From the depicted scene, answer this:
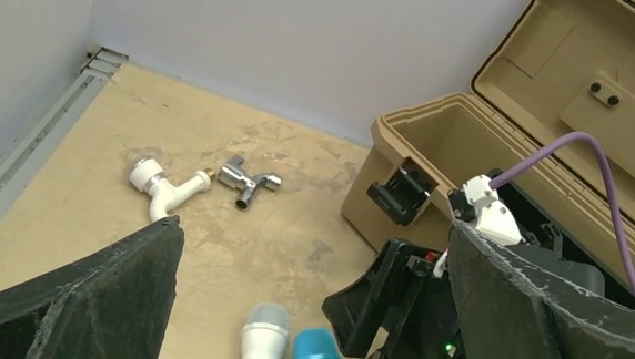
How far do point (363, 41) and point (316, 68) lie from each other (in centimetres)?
8.9

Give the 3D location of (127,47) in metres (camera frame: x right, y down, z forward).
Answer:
(-0.308, -0.215, 0.776)

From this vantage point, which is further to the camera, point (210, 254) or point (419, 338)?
point (210, 254)

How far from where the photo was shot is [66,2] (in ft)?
2.091

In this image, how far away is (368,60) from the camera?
0.754m

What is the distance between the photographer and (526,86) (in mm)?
706

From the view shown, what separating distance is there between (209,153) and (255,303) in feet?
0.783

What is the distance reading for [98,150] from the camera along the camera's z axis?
61.5cm

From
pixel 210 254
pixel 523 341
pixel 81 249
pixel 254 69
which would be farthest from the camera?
pixel 254 69

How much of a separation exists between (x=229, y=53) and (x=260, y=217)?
293mm

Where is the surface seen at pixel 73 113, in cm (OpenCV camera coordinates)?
(-32.7, -8.9, 65.1)

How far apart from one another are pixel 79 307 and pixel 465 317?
0.091m

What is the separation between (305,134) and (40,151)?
15.08 inches

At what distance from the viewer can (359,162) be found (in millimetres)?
804

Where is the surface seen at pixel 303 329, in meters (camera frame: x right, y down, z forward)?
(-0.015, 0.168, 0.545)

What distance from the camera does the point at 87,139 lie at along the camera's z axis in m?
0.619

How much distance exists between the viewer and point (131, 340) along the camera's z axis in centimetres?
11.4

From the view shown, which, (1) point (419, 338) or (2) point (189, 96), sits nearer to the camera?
(1) point (419, 338)

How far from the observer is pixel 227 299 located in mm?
538

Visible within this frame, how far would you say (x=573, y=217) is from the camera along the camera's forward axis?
0.650m

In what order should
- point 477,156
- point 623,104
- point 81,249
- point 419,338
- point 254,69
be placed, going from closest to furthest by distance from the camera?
point 419,338, point 81,249, point 623,104, point 477,156, point 254,69

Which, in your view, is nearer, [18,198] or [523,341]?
[523,341]

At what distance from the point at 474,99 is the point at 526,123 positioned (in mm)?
86
